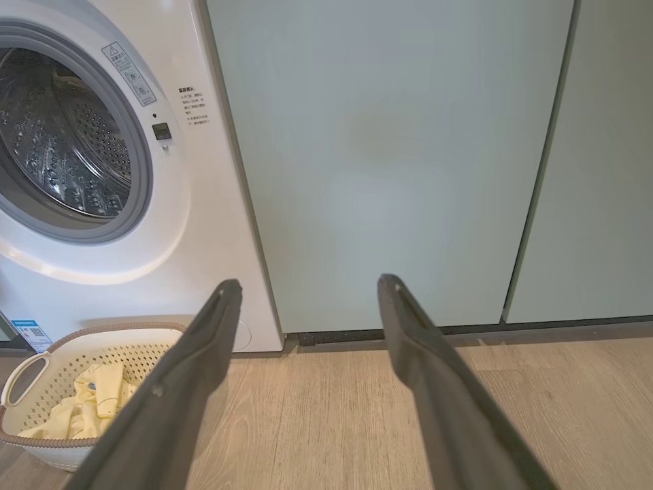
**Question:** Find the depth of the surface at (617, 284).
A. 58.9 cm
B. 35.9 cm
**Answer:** A. 58.9 cm

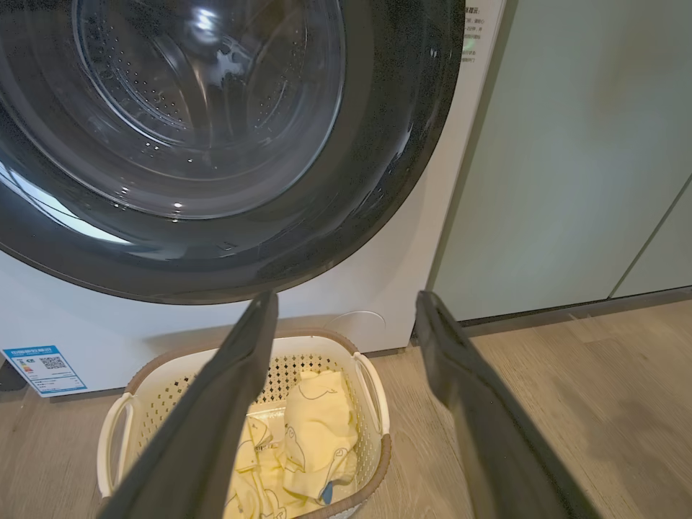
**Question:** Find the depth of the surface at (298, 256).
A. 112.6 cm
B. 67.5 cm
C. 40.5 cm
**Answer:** C. 40.5 cm

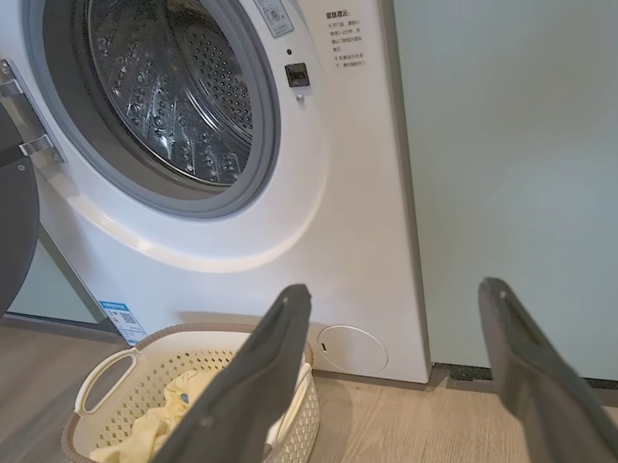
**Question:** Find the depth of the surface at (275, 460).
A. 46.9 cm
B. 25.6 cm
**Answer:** A. 46.9 cm

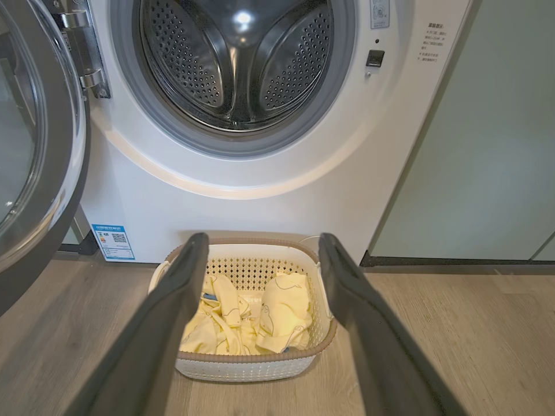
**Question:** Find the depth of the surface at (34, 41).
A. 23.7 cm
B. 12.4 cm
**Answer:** A. 23.7 cm

